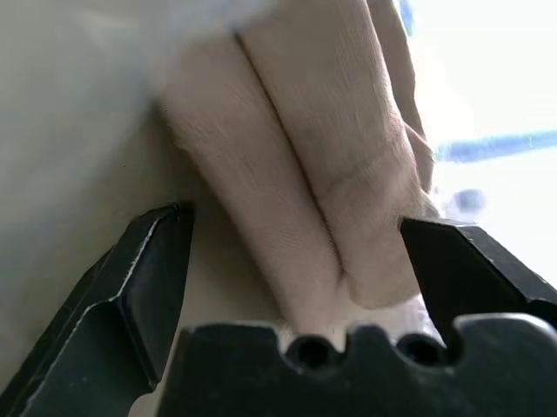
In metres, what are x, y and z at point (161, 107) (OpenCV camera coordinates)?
(-0.029, -0.026, 0.088)

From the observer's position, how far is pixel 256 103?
3.45 inches

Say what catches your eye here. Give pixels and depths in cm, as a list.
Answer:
- beige cap [322, 173]: 10.1 cm

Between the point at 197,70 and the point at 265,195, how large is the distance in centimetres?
3.6

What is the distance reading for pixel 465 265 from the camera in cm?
7.3

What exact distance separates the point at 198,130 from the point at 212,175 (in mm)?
11

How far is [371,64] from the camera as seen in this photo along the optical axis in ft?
0.30

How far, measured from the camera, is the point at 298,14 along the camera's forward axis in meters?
0.09

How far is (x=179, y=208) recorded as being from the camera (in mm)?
93

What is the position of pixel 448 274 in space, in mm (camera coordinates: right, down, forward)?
(41, 16, 79)

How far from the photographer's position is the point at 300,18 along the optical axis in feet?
0.28

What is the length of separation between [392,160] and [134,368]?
0.284 feet

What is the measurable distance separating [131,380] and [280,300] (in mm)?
53

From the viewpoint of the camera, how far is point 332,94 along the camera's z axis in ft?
0.30

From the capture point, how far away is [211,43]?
8.4cm
